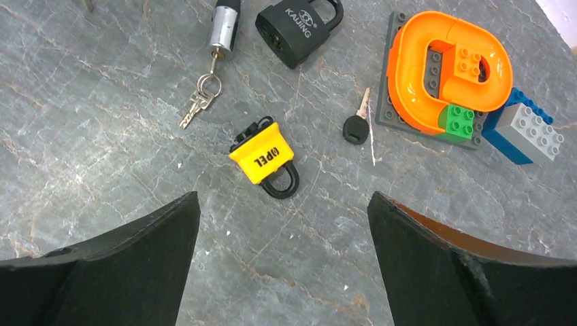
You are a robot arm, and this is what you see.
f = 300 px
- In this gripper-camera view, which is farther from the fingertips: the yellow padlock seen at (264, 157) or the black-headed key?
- the black-headed key
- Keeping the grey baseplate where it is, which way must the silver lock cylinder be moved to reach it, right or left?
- right
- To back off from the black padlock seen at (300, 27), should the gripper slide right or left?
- left
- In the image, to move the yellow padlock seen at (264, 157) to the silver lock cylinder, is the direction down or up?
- up
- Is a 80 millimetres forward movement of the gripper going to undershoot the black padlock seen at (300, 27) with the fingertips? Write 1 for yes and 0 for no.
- 1
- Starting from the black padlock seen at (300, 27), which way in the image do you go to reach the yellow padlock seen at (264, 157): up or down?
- down
